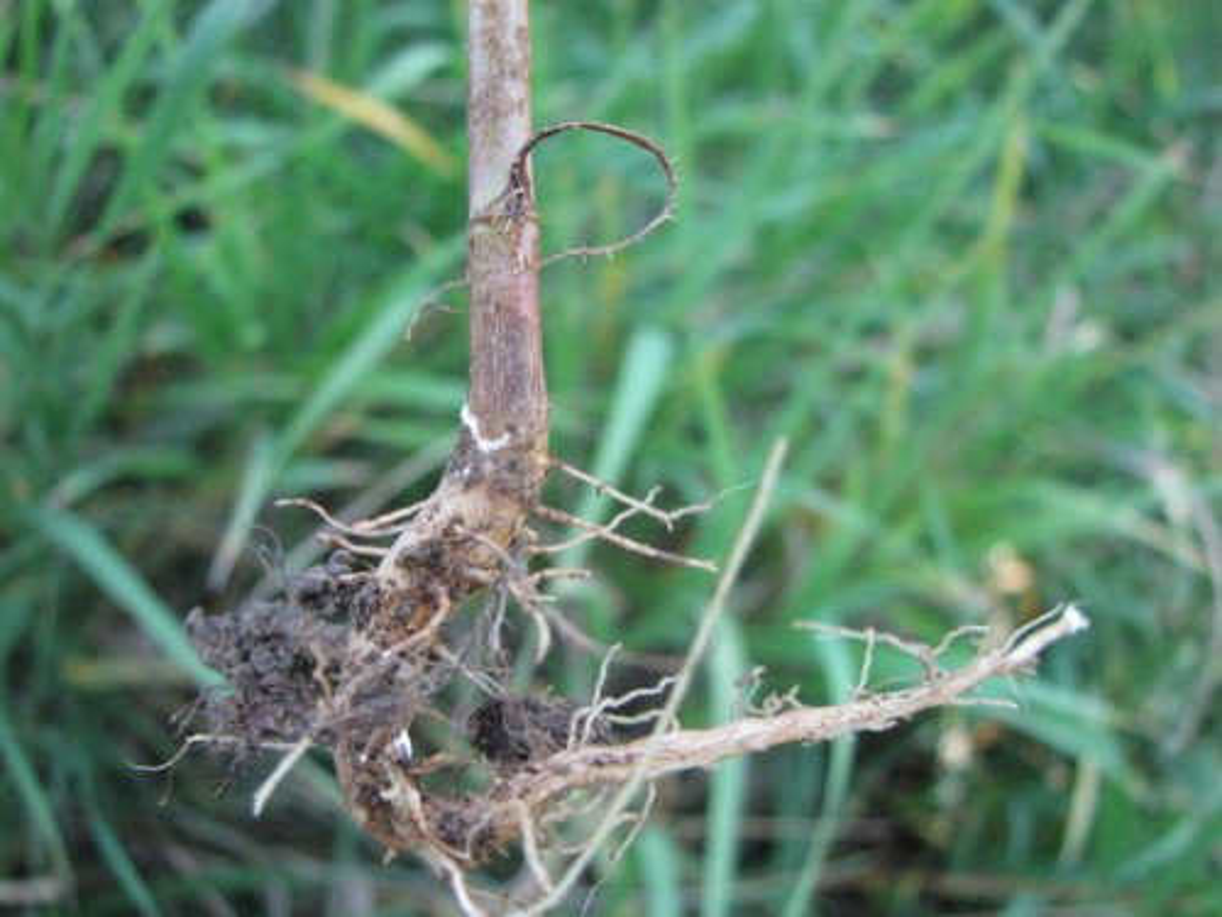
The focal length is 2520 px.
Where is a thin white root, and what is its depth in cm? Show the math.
Location: (619, 539)
Opposite edges: (536, 512), (714, 570)
Size in the image = sqrt((714 - 536)**2 + (570 - 512)**2) = 187 px
Physical size ~ 2.1 cm
Depth = focal length * physical size / size in the image = 2520 * 2.1 / 187 = 28.3 cm
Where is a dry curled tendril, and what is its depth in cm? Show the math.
Location: (526, 194)
Opposite edges: (406, 333), (665, 152)
Size in the image = sqrt((665 - 406)**2 + (333 - 152)**2) = 316 px
Physical size ~ 3.3 cm
Depth = focal length * physical size / size in the image = 2520 * 3.3 / 316 = 26.3 cm
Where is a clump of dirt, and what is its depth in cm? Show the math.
Location: (282, 656)
Opposite edges: (221, 734), (353, 558)
Size in the image = sqrt((353 - 221)**2 + (734 - 558)**2) = 220 px
Physical size ~ 2.4 cm
Depth = focal length * physical size / size in the image = 2520 * 2.4 / 220 = 27.5 cm
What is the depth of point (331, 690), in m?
0.269
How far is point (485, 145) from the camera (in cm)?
26.6
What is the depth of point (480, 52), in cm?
26.3
